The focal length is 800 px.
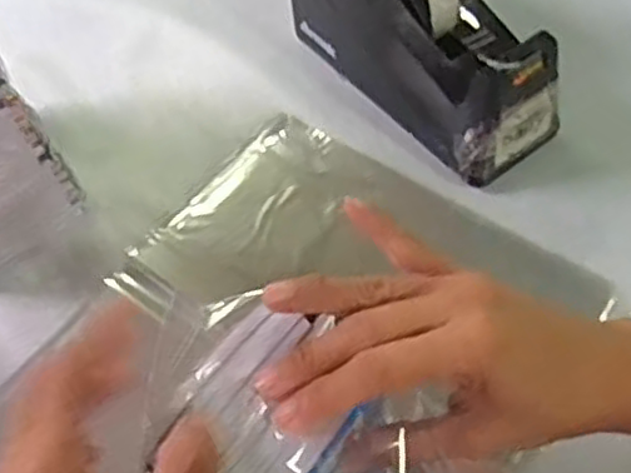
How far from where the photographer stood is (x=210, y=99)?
582 mm

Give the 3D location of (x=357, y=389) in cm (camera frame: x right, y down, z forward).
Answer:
(1.5, 5.5, 29.7)

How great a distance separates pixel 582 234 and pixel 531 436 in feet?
0.705

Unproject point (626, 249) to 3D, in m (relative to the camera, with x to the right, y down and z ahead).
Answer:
(0.189, 0.007, 0.491)

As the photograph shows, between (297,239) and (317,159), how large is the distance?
62 millimetres

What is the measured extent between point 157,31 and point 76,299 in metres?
0.239

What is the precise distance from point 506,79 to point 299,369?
236 mm

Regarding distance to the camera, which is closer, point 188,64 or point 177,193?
point 177,193

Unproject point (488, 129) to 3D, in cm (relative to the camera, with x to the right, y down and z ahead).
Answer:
(10.4, -6.5, 48.0)

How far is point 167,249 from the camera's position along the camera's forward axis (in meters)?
0.512

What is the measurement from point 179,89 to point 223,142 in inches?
2.65

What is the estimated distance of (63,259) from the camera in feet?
1.678

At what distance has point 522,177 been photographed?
0.519m

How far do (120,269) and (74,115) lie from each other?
13.8 centimetres

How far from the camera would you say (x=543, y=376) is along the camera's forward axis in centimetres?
30.6

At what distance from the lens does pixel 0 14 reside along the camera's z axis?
0.629 meters

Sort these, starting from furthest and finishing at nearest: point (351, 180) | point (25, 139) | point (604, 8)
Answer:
point (604, 8)
point (351, 180)
point (25, 139)

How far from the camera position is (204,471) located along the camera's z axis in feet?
0.936

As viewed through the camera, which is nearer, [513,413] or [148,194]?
[513,413]

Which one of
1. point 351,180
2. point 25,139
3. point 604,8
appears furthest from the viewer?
point 604,8

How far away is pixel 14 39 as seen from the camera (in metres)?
0.614

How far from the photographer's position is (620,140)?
1.749 feet

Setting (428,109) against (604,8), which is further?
(604,8)
